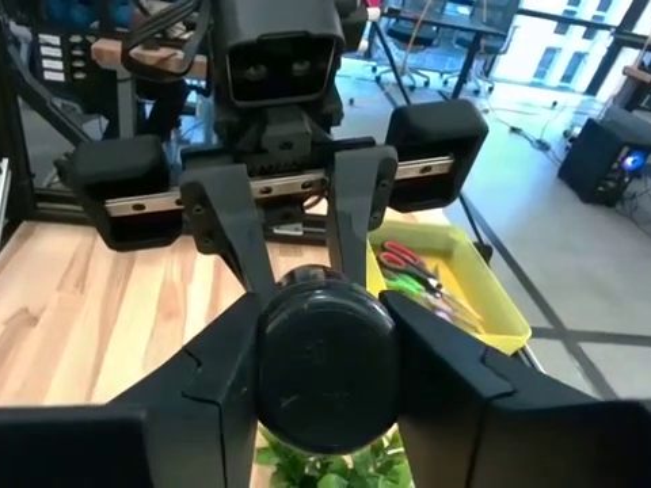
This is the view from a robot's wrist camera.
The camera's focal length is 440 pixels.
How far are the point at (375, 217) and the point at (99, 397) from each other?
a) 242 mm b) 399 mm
b)
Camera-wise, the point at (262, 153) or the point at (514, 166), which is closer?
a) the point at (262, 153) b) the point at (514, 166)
a)
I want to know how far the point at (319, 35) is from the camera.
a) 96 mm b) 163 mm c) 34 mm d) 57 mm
b)
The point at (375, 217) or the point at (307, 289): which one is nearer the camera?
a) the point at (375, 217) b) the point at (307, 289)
b)
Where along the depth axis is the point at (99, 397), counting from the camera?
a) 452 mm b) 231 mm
a)
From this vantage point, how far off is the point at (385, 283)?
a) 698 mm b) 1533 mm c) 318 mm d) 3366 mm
a)
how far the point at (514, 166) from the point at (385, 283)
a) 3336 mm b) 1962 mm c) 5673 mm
a)
